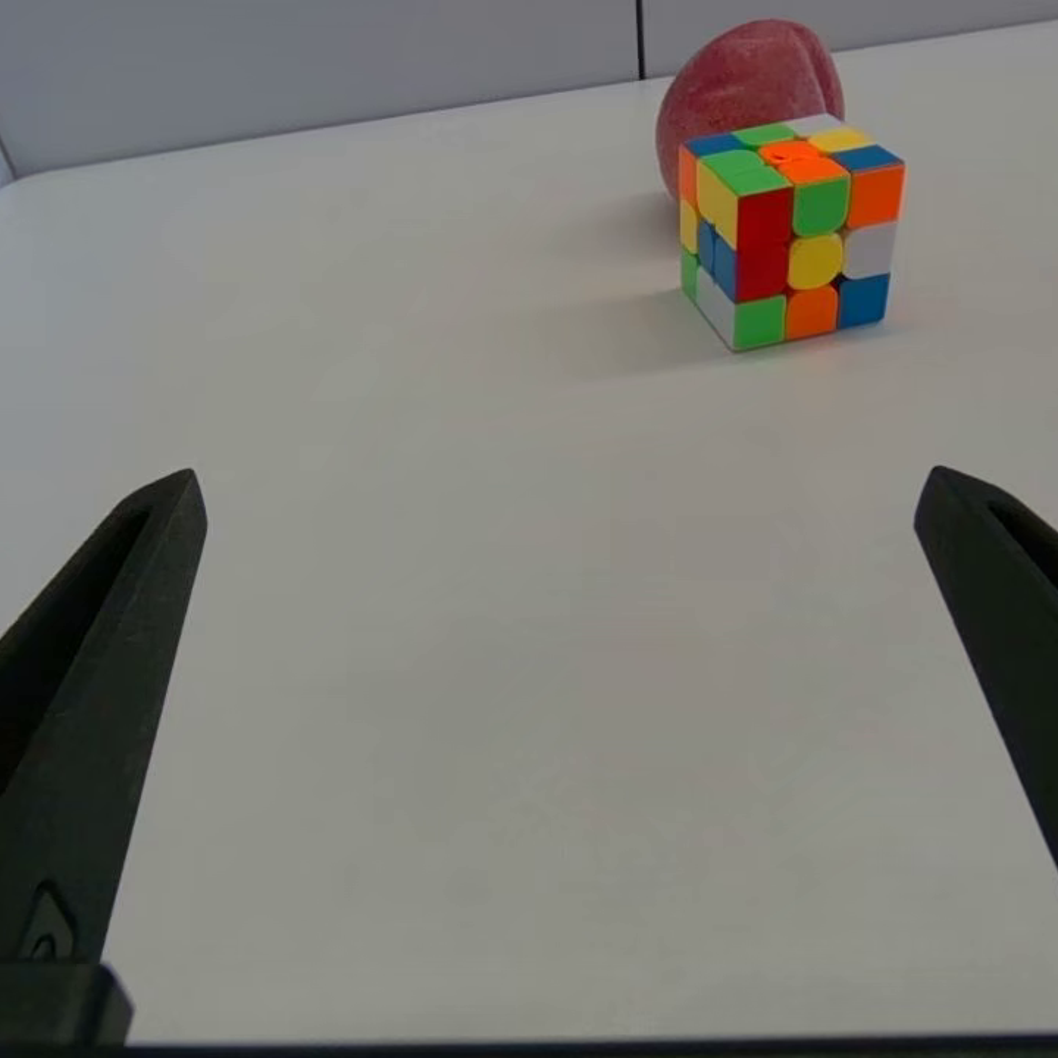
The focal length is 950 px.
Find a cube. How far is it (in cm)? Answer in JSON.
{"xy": [791, 185], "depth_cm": 29.3}
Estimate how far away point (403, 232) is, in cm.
44.9
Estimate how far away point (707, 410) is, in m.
0.304
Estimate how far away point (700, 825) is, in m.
0.194
